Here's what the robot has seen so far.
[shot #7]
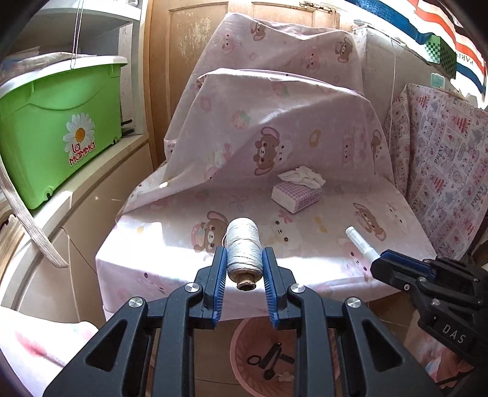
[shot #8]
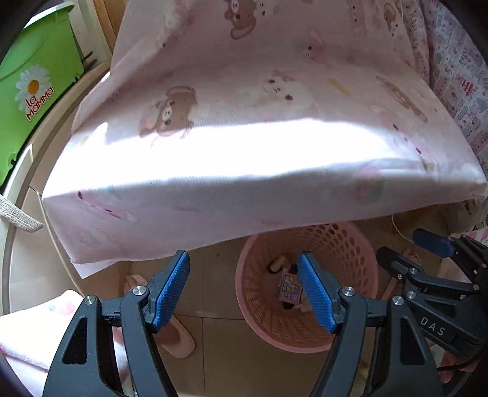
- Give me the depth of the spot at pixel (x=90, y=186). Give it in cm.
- 10.4 centimeters
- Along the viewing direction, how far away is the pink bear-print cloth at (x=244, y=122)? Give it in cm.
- 11.6 centimeters
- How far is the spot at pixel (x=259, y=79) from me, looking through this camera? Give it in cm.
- 14.7 centimeters
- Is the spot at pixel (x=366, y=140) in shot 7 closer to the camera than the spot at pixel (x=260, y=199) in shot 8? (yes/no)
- no
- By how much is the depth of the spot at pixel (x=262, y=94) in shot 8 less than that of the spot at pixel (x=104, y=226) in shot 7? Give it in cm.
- 25.0 centimeters
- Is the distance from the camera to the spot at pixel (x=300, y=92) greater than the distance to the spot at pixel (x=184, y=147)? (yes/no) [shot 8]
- yes
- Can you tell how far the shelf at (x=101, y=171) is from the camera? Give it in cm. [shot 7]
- 35.4 centimeters
